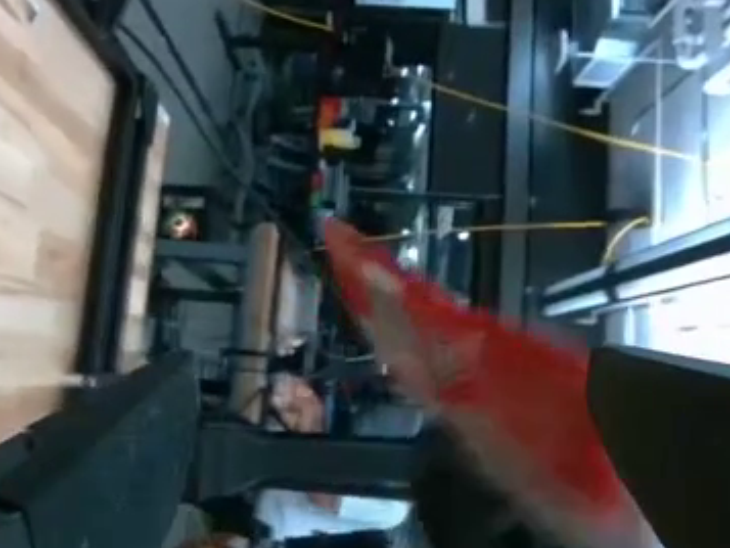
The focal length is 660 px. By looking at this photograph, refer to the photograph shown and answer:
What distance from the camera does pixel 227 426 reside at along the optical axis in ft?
2.085

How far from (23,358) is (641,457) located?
0.541 meters

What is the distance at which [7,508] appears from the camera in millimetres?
59

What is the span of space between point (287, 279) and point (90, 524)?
2.130m

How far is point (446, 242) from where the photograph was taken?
4265 millimetres

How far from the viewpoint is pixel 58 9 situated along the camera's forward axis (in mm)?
529

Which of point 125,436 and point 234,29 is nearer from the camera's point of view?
point 125,436

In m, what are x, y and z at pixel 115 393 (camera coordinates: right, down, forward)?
(-0.033, 0.016, 0.087)

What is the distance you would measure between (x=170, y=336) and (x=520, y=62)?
9.708 feet

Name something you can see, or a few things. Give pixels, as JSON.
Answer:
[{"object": "bag", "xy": [473, 364]}]

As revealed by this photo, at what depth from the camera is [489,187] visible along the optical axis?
4315 mm

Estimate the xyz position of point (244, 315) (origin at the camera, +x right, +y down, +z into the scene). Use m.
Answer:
(-0.366, 0.126, 1.984)

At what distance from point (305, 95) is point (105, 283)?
3807mm

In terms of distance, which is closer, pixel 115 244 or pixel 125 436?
pixel 125 436

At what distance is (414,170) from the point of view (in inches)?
169.84

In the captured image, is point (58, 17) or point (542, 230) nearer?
point (58, 17)

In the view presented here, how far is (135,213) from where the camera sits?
2.284 ft

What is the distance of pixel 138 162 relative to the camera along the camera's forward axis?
2.298 ft
